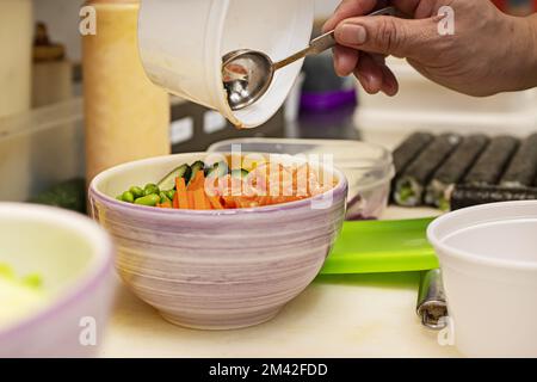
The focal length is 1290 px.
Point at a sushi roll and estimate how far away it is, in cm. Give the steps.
Pixel: (455, 170)
Endpoints: (429, 204), (481, 134)
Size in pixels = √((481 − 429)² + (204 − 134)²) = 87 px
Actual size ≈ 7.9 cm
Distance = focal length × actual size ÷ size in pixels = 1290 × 7.9 ÷ 87 = 117.1 cm
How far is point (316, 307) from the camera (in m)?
0.88
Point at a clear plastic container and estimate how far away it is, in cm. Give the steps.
Pixel: (344, 158)
Endpoints: (215, 143), (389, 184)
Size in pixels = √((389 − 215)² + (184 − 143)²) = 179 px
Actual size ≈ 14.9 cm
Distance = focal length × actual size ÷ size in pixels = 1290 × 14.9 ÷ 179 = 107.4 cm
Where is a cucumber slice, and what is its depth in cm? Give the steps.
Pixel: (173, 176)
Endpoints: (159, 188), (189, 167)
Size in pixels = √((189 − 159)² + (188 − 167)²) = 37 px
Actual size ≈ 2.5 cm
Distance = focal length × actual size ÷ size in pixels = 1290 × 2.5 ÷ 37 = 87.2 cm
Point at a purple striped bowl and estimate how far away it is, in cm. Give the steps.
Pixel: (214, 248)
Endpoints: (94, 217), (321, 263)
Size in pixels = √((321 − 94)² + (263 − 217)²) = 232 px
Actual size ≈ 14.5 cm
Distance = focal length × actual size ÷ size in pixels = 1290 × 14.5 ÷ 232 = 80.6 cm
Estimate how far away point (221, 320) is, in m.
0.84
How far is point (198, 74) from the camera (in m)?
0.83
